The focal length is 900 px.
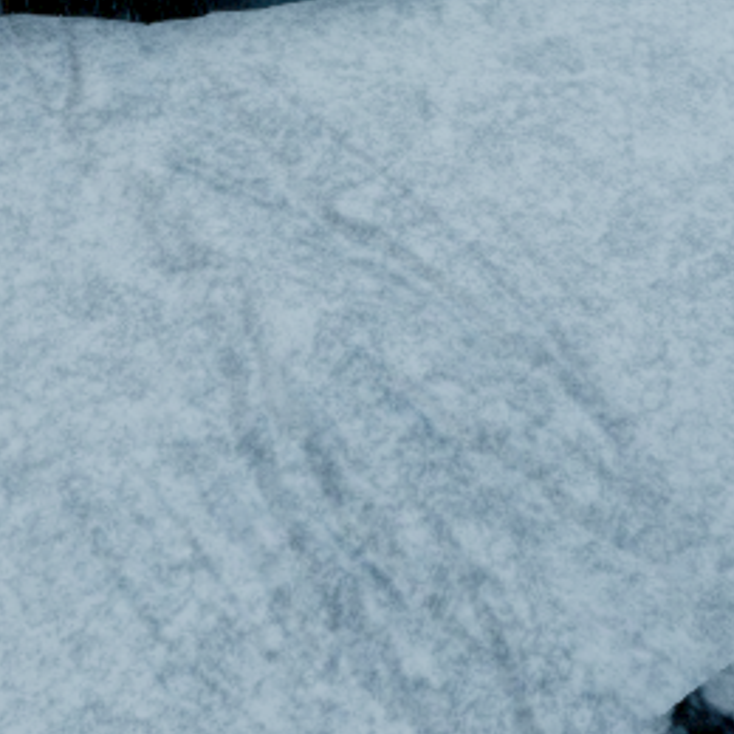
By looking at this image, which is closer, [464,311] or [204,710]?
[204,710]

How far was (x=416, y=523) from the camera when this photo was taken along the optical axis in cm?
280

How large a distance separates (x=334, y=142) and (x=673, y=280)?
1.30 m

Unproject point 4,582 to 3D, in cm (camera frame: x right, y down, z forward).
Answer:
(-98, 55, 252)

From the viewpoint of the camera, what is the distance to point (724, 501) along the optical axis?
3063 millimetres

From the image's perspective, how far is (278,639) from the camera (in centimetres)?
263

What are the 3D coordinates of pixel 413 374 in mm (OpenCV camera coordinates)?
(141, -1, 2956)

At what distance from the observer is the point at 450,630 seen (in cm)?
275

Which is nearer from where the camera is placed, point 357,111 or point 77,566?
point 77,566

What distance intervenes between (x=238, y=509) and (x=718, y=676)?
1.44m

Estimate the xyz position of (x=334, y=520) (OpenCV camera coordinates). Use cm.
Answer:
(-10, 41, 274)

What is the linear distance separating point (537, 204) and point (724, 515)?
1.17 metres

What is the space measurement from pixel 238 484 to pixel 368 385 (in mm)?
501

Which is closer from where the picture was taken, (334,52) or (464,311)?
(464,311)

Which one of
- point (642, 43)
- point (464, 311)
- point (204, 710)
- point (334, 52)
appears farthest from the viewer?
point (642, 43)

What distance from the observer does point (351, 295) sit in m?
2.99

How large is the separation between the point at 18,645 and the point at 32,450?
0.50m

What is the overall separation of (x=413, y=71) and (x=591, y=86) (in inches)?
29.3

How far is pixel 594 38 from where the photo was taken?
367 cm

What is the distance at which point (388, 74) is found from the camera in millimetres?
3361

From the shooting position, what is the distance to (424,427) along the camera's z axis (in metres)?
2.91

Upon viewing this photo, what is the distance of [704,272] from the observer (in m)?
3.35

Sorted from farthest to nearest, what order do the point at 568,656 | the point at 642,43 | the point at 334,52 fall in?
1. the point at 642,43
2. the point at 334,52
3. the point at 568,656
